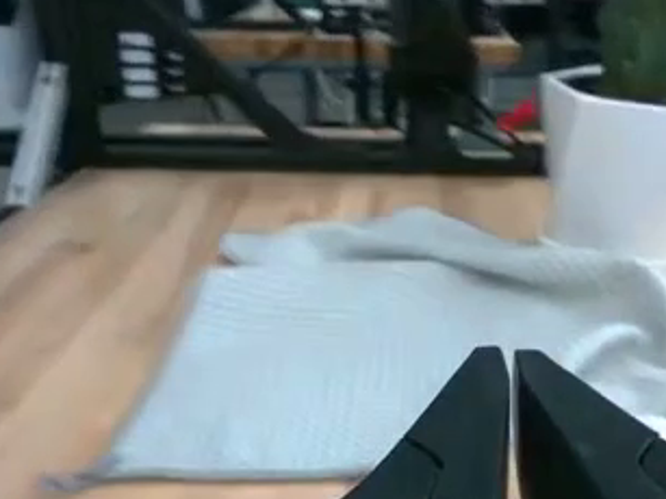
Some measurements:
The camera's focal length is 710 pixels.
Q1. How far is the spot at column 599, row 85 from where the picture was taken?
A1. 19.0 in

Q2. How far is the spot at column 643, row 157 from where the picture was taken?
A2. 17.1 in

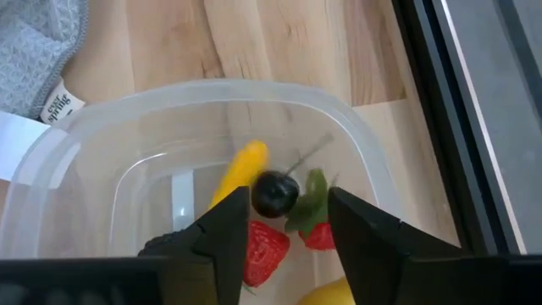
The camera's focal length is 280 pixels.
Q3. How far is the spot at column 467, row 27 from where the picture was taken?
A3. 7.1 in

Q4. How far is the spot at column 296, row 148 from where the picture was taken?
A4. 6.7 in

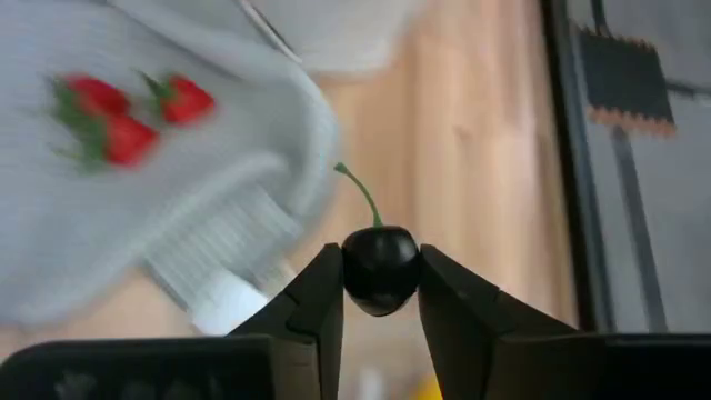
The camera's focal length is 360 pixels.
Q5. How far is the spot at column 529, row 256 from where the picture was taken?
A5. 11.1 in

Q6. How far is the spot at column 348, row 99 from where the picture was taken?
A6. 11.2 in

